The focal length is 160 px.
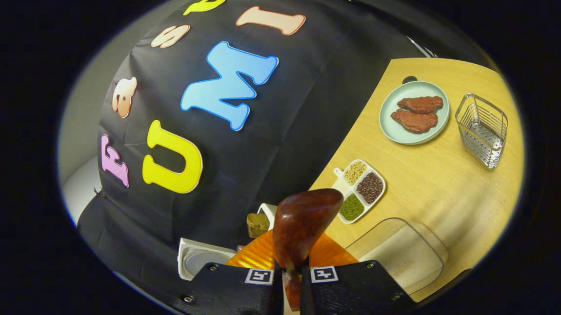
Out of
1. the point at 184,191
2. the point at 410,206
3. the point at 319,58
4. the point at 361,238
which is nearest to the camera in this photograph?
the point at 410,206

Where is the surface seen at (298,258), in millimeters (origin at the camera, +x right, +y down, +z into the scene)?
(9, 67, 74)

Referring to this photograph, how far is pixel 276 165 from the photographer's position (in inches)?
24.85

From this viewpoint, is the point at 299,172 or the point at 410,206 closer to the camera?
the point at 410,206

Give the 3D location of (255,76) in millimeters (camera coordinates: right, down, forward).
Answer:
(-98, -344, 509)

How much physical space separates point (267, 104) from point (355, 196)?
45.5 cm

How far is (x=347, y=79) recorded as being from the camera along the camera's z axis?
0.506 meters

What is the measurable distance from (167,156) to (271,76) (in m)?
0.576

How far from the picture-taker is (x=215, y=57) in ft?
1.517

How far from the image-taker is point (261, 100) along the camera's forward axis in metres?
0.543

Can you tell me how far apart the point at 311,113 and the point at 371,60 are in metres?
0.400

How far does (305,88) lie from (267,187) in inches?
18.87

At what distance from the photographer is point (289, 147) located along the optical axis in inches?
24.00

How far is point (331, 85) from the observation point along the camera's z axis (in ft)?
1.709

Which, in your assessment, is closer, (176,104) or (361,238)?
(361,238)

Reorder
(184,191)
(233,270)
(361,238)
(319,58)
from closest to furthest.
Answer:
(233,270) → (361,238) → (319,58) → (184,191)

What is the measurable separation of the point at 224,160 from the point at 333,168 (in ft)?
1.376

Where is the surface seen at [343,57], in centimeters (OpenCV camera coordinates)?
(24.0, -45.3, 46.5)

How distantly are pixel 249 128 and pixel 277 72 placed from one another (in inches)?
10.50

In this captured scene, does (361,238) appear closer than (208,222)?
Yes

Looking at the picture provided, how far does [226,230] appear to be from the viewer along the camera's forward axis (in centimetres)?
71.9

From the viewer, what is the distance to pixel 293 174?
65.1cm

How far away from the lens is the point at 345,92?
53.1 cm
